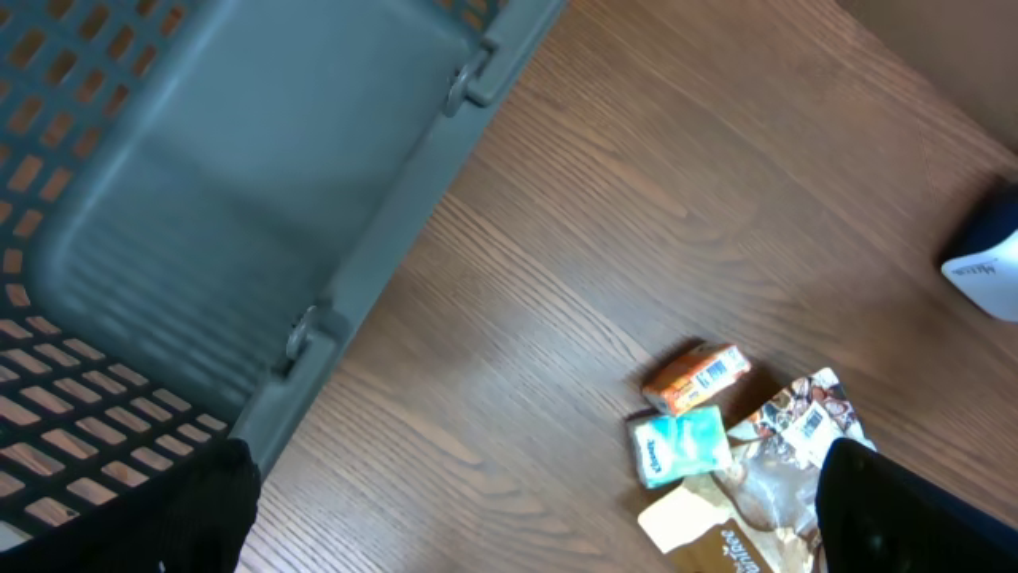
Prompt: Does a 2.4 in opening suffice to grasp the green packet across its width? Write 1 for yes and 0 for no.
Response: 1

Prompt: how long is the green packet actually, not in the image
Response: about 2.9 in

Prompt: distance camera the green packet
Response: about 16.7 in

